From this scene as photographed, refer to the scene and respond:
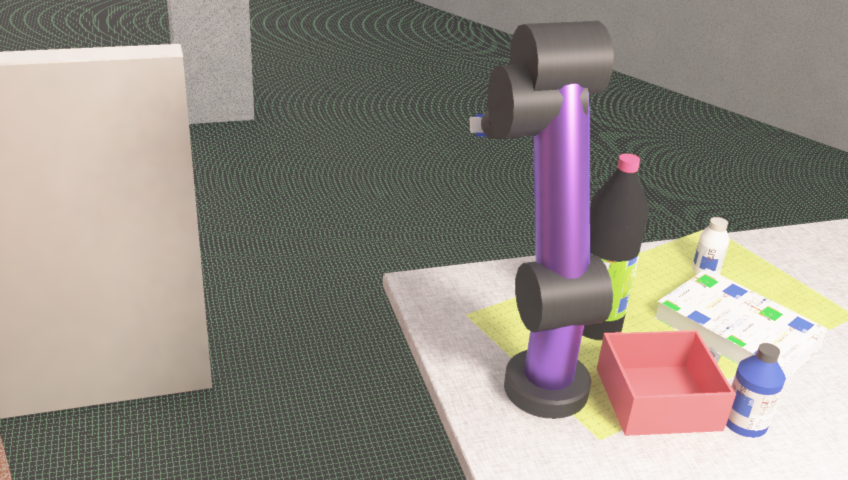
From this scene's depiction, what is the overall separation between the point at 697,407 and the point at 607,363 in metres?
0.147

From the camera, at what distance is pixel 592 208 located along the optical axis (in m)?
1.381

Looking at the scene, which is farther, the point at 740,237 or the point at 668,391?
the point at 740,237

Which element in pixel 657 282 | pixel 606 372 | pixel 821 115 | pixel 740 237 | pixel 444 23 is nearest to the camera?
pixel 606 372

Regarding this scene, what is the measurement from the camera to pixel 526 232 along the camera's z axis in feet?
10.417

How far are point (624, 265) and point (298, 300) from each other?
1.538 metres

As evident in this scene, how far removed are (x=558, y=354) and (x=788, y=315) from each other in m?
0.476

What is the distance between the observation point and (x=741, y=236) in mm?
1779

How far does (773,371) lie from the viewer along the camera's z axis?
1254mm

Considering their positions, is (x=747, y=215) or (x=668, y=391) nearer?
(x=668, y=391)

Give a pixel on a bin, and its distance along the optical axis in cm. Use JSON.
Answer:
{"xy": [664, 375], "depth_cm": 140.3}

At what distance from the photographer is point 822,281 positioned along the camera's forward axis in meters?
1.660

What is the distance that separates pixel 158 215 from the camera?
2.090 m

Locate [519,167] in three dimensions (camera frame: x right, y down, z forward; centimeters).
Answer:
(38.0, -28.8, 358.8)

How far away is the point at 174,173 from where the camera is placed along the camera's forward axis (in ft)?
6.709

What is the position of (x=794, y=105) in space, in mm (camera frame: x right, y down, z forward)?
(1632, -592, 3975)

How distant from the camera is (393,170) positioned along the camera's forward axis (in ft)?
11.498

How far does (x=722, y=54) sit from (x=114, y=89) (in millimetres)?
3039
